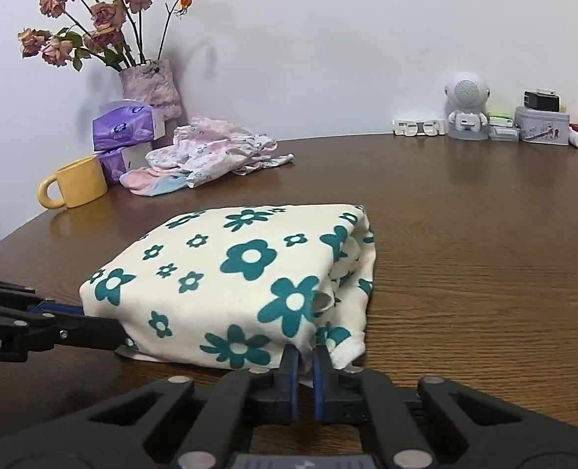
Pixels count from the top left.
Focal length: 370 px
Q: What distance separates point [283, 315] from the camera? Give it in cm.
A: 13.7
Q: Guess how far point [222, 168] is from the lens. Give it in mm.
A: 546
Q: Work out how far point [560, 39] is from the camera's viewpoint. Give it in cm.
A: 52.1
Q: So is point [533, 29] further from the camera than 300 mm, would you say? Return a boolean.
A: True
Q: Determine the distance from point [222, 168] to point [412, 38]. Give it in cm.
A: 46.4
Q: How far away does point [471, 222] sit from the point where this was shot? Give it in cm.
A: 31.6
